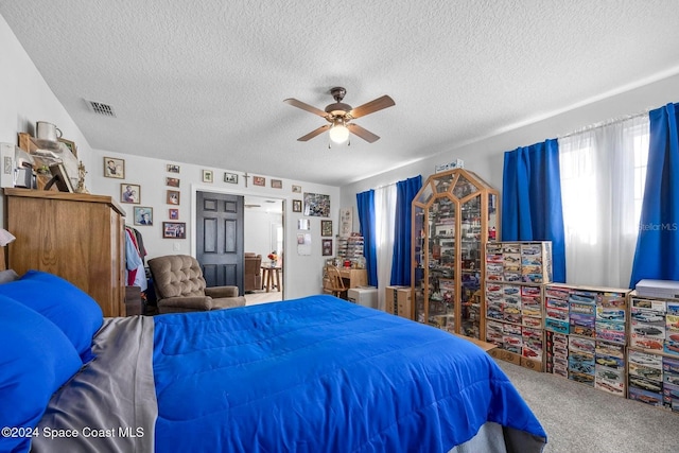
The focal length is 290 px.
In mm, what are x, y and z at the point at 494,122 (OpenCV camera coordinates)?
(1671, -1118, 3121)

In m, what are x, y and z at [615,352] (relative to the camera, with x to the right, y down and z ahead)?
(2.21, 1.01, 2.32)

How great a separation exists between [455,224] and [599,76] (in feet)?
6.02

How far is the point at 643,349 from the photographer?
85.5 inches

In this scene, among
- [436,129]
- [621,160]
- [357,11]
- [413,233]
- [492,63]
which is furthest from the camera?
[413,233]

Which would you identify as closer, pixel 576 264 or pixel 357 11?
pixel 357 11

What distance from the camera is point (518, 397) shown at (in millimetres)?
1456

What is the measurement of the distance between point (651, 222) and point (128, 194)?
18.7 ft

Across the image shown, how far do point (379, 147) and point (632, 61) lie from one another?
239 centimetres

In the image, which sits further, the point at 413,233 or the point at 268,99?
the point at 413,233

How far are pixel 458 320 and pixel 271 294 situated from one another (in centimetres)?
473

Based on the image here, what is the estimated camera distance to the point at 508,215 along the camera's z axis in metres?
3.27

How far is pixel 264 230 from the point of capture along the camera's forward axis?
31.7 feet

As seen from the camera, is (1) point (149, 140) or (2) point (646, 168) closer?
(2) point (646, 168)

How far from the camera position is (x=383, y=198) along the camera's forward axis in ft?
16.7

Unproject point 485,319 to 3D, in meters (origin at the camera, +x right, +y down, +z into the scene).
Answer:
(1.62, 1.03, 3.22)

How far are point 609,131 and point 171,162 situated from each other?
17.4 feet

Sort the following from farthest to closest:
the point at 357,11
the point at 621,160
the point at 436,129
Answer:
the point at 436,129
the point at 621,160
the point at 357,11

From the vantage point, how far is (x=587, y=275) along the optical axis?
2732 millimetres

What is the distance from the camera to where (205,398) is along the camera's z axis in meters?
0.95

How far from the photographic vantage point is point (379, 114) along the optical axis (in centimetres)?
284

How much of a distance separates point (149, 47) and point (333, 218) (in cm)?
454

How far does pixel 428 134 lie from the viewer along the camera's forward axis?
3418 mm
